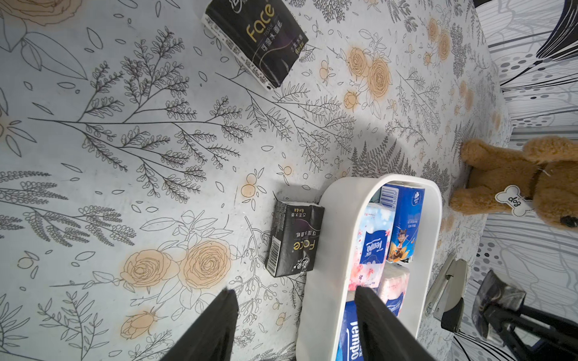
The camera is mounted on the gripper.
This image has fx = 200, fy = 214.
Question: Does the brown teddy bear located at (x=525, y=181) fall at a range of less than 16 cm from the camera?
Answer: No.

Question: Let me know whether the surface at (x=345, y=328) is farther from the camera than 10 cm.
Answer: Yes.

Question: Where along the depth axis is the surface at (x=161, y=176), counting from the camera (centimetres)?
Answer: 14.1 cm.

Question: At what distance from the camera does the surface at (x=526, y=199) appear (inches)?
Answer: 14.1 in.

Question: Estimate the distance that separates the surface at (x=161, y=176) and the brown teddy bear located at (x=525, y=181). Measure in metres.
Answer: 0.544 m.

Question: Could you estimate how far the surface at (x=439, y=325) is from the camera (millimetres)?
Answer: 514 mm.

